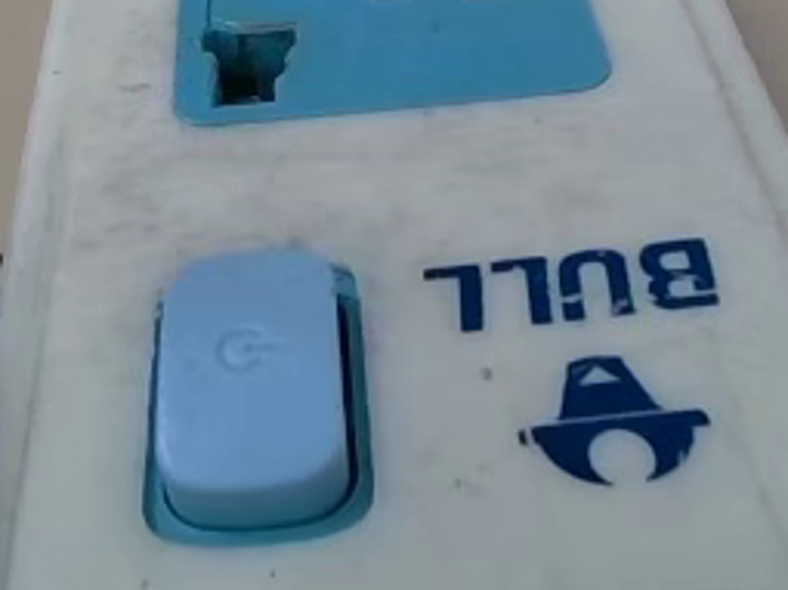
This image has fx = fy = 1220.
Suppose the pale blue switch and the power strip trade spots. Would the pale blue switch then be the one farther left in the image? no
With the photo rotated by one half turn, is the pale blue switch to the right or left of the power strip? right
